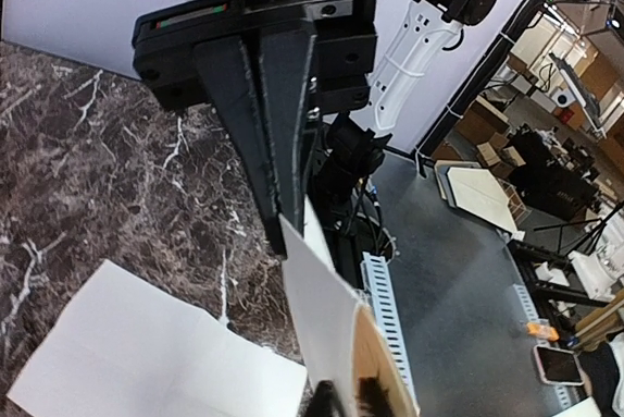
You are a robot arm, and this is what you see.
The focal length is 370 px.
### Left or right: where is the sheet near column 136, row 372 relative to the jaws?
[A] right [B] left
[B]

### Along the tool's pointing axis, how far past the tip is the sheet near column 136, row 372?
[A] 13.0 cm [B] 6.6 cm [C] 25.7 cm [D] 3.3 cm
[A]

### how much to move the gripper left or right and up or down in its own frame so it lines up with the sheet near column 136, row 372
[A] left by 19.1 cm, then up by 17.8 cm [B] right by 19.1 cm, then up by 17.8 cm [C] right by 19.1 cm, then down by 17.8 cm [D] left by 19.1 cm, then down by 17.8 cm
[D]

